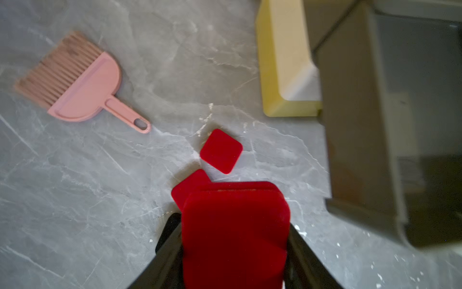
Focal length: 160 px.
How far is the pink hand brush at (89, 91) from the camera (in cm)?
24.5
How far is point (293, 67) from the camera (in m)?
0.192
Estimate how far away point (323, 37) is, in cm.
14.3
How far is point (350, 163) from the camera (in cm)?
12.0
